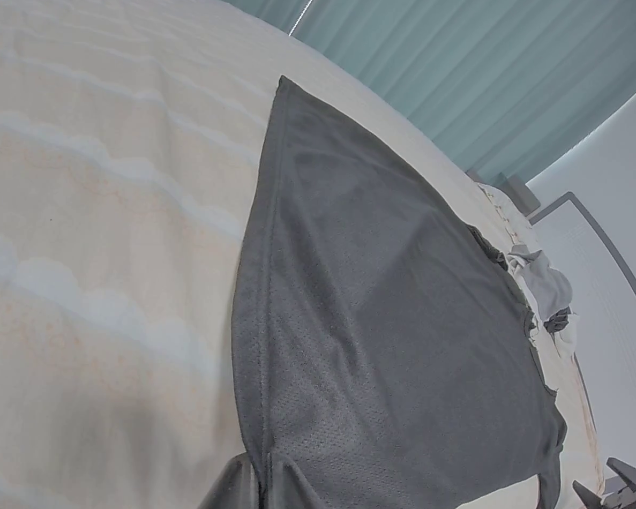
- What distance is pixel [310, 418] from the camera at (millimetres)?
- 110 mm.
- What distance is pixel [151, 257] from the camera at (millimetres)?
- 107 mm.
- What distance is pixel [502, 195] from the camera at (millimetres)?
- 1411 mm.
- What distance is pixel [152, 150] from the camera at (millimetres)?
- 144 mm.
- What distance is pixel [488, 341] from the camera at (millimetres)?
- 284 mm.
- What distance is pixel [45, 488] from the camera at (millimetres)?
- 38 mm.
